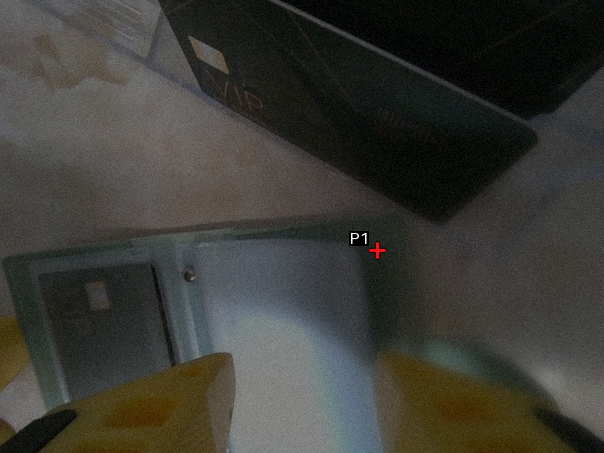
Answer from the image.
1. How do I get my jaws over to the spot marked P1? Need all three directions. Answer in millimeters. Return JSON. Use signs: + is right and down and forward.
{"right_mm": 22, "down_mm": -18, "forward_mm": 29}
